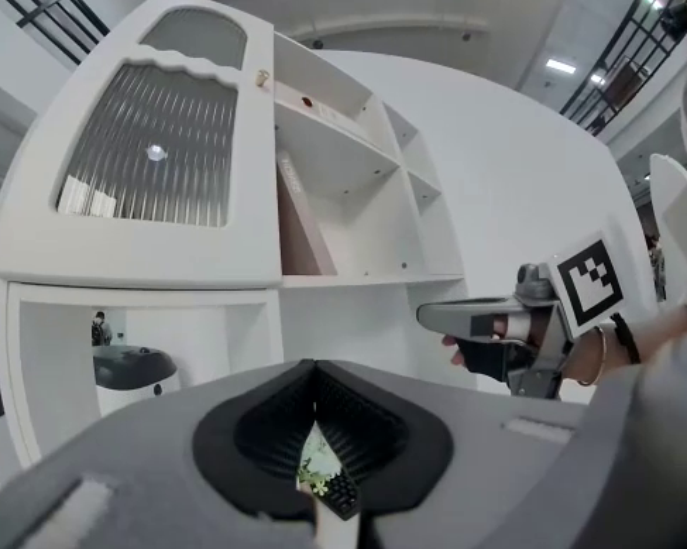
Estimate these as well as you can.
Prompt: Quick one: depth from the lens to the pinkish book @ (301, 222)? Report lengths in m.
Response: 0.362 metres

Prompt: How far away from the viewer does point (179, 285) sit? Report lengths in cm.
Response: 16.1 centimetres

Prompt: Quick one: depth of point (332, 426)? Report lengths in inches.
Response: 3.8 inches

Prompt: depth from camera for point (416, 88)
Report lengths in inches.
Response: 33.4 inches

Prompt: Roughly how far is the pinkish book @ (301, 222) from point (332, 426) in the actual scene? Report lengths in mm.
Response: 323 millimetres

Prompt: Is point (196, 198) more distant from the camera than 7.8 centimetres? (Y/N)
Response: Y

